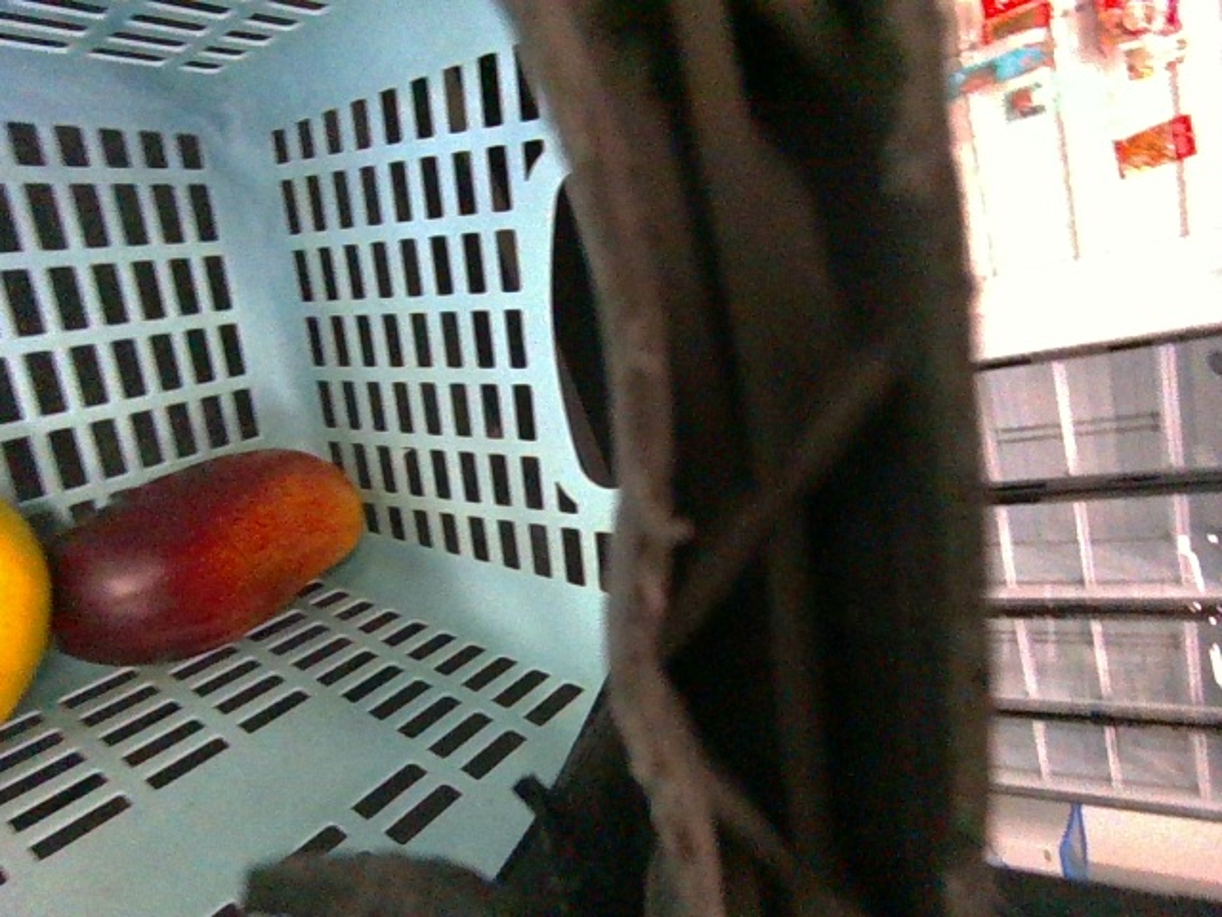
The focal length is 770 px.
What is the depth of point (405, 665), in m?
0.288
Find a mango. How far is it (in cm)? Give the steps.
Location: (203, 553)
Opposite edges: (171, 473), (235, 639)
Size in the image = √((235 - 171)² + (639 - 473)²) = 178 px
Real size ≈ 6.8 cm
Distance = focal length × real size / size in the image = 770 × 6.8 / 178 = 29.4 cm
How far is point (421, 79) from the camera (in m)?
0.260
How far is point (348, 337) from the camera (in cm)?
30.7
